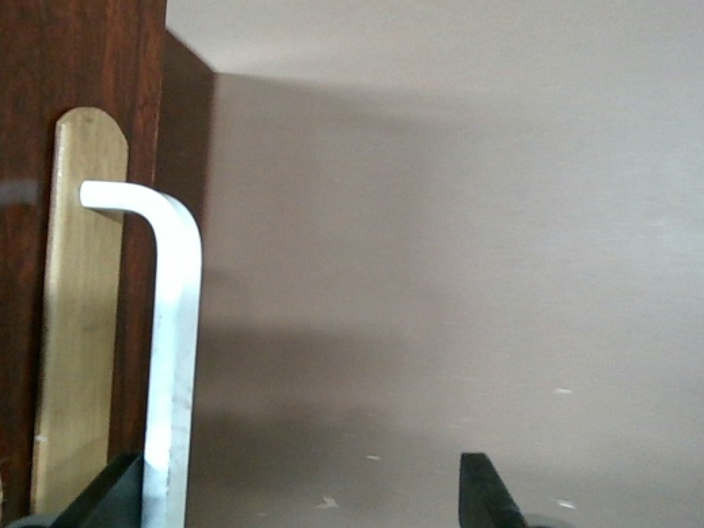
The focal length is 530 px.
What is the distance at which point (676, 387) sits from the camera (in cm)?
24.8

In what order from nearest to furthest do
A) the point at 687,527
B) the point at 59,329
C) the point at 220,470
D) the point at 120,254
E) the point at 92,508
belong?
the point at 92,508
the point at 59,329
the point at 120,254
the point at 687,527
the point at 220,470

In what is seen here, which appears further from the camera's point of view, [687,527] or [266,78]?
[266,78]

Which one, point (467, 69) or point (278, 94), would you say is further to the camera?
point (278, 94)

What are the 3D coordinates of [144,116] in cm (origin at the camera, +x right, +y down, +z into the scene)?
(-7.0, -5.0, 17.6)

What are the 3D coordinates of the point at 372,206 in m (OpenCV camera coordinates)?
(0.011, -0.030, 0.282)

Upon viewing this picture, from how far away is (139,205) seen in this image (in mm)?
144

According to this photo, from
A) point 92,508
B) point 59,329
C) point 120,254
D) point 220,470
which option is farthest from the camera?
point 220,470

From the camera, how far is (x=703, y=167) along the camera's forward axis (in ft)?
0.82

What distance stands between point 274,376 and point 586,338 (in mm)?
163

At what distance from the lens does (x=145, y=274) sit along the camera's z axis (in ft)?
0.58

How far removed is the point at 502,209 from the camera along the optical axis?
268 mm

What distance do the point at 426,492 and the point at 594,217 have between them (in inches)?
6.37

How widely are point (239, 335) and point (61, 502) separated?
0.519 feet

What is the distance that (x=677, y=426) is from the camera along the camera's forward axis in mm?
247

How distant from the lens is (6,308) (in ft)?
0.42

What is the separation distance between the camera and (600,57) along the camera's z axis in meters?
0.26

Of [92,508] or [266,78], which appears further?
[266,78]

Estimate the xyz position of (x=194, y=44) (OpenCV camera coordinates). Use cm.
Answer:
(-9.2, -12.8, 30.7)

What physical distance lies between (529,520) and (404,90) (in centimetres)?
22.8

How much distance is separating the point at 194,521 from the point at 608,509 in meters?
0.22

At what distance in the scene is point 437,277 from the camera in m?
0.27

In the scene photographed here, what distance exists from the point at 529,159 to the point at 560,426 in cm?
13.3
